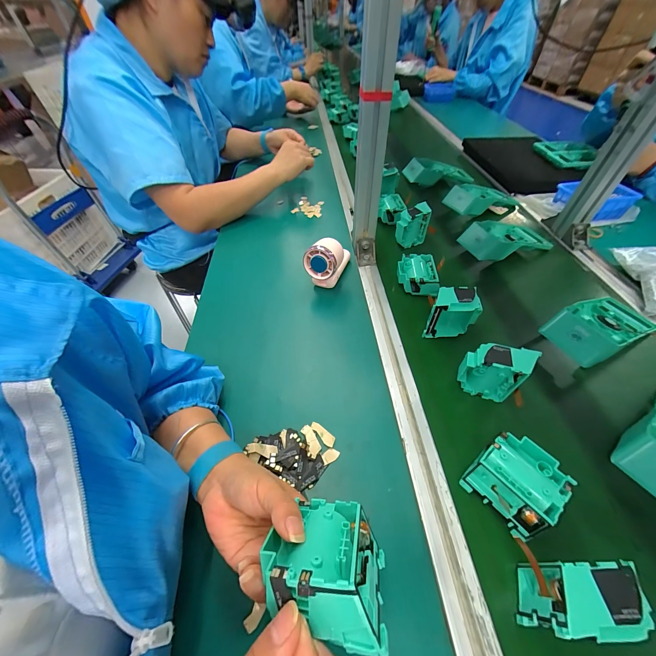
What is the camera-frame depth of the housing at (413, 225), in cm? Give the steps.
Opposite edges: (419, 202), (406, 248)
Actual span across the view ~ 9.9 cm
Span in the image = sqrt((419 - 406)**2 + (248 - 202)**2) = 48 px
Focal length ~ 280 px
Distance = focal length * actual span / span in the image = 280 * 9.9 / 48 = 57.8 cm
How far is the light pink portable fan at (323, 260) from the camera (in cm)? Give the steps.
Opposite edges: (337, 240), (313, 283)
Actual span across the view ~ 9.1 cm
Span in the image = sqrt((337 - 313)**2 + (283 - 240)**2) = 49 px
Distance = focal length * actual span / span in the image = 280 * 9.1 / 49 = 52.0 cm
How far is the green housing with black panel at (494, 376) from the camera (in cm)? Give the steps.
Opposite edges: (457, 373), (532, 372)
Actual span across the view ~ 9.8 cm
Span in the image = sqrt((532 - 457)**2 + (373 - 372)**2) = 75 px
Distance = focal length * actual span / span in the image = 280 * 9.8 / 75 = 36.6 cm
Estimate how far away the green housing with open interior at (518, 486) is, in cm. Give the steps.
Opposite edges: (483, 450), (558, 522)
Actual span across the view ~ 11.1 cm
Span in the image = sqrt((558 - 483)**2 + (522 - 450)**2) = 104 px
Distance = focal length * actual span / span in the image = 280 * 11.1 / 104 = 29.9 cm
